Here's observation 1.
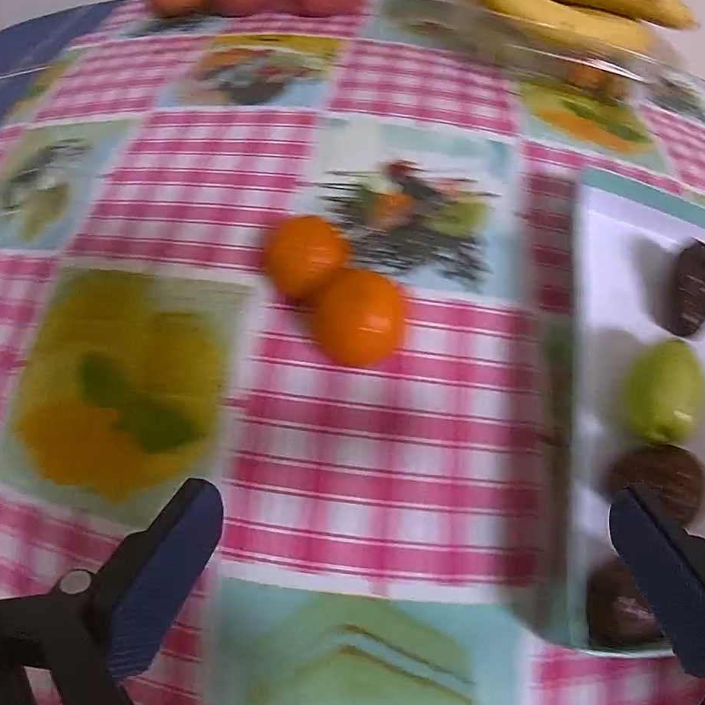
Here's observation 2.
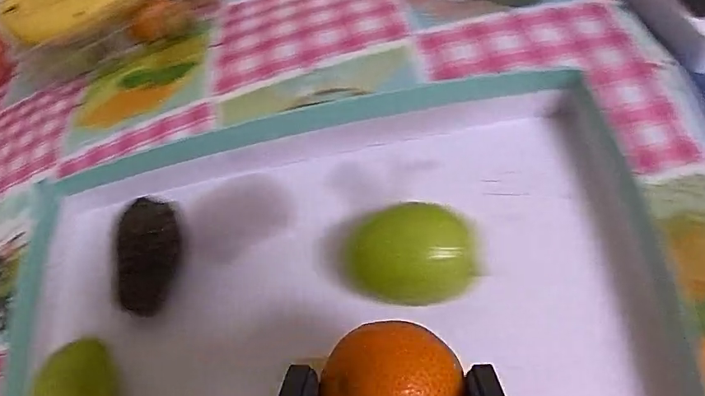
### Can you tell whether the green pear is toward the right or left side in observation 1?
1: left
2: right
2

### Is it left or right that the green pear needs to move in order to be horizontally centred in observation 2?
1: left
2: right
2

